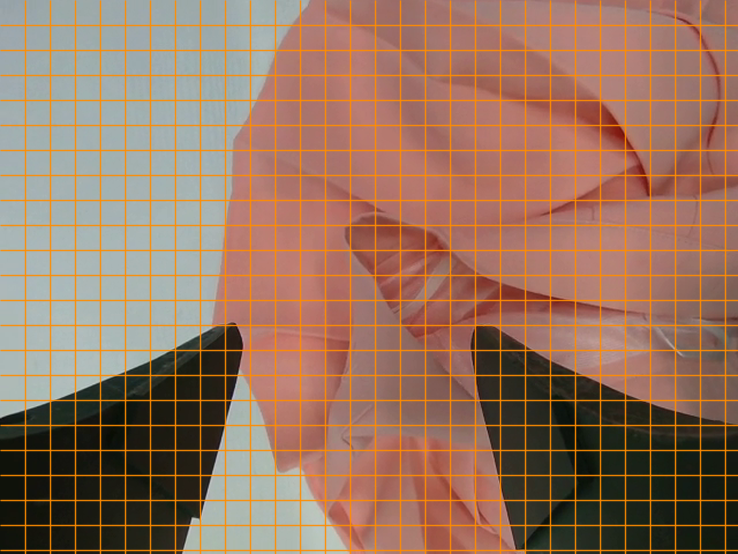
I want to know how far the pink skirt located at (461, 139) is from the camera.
The camera is 0.253m from the pink skirt located at (461, 139).

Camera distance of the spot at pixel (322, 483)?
The camera is 0.295m from the spot at pixel (322, 483).

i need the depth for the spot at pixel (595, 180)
The depth is 0.234m.

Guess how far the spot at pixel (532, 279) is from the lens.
0.201m from the camera.

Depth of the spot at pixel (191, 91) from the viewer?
I'd say 0.258m.

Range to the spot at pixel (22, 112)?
0.265m, roughly.

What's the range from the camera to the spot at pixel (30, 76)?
About 0.261m.

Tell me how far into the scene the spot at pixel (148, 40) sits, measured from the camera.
It's 0.255m away.

